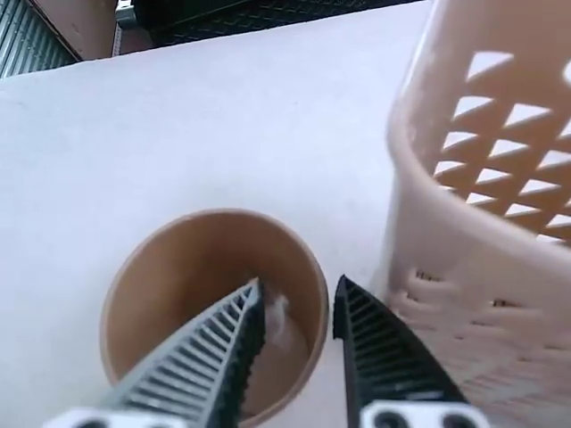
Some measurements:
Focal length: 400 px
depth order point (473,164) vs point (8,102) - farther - point (8,102)
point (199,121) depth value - 0.284 m
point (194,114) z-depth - 0.288 m
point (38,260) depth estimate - 0.245 m
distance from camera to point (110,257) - 0.240 m
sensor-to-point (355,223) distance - 0.231 m
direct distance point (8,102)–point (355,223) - 0.288 m
